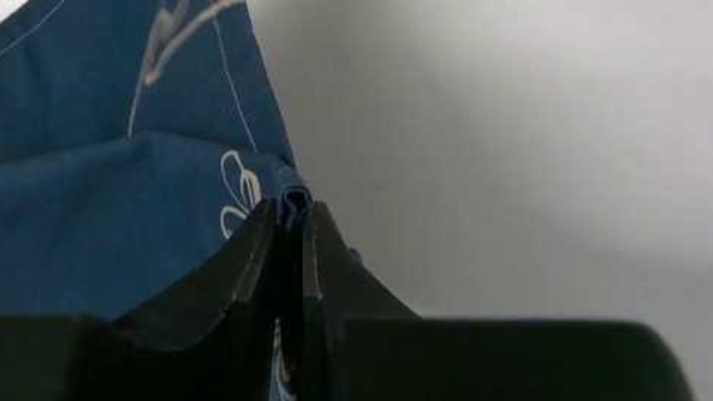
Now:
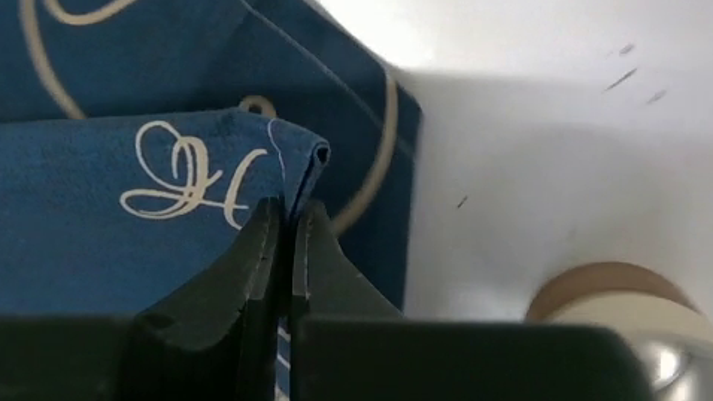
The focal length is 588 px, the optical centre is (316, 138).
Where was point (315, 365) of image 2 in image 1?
on the gripper
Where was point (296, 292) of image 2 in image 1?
on the gripper
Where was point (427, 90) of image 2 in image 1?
out of view
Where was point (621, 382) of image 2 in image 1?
on the gripper
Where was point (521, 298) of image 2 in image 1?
out of view
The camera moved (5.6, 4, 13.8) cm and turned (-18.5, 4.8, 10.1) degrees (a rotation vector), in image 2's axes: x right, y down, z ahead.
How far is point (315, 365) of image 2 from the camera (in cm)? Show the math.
In image 1: it moves with the camera, so can't triangulate
Depth by eye ≈ 3.2 cm
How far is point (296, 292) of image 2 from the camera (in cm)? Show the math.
In image 1: it moves with the camera, so can't triangulate
Depth by eye ≈ 8.8 cm
